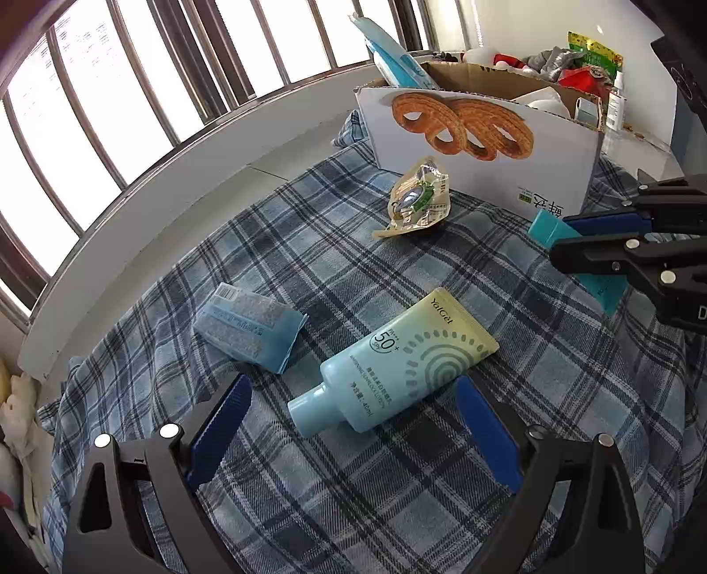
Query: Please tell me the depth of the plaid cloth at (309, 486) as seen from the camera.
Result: about 10.9 cm
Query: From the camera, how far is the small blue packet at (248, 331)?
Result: about 15.7 cm
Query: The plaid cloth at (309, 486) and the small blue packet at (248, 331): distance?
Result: about 9.7 cm
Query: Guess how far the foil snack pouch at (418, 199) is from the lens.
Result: about 18.0 cm
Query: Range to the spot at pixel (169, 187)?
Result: about 33.5 cm
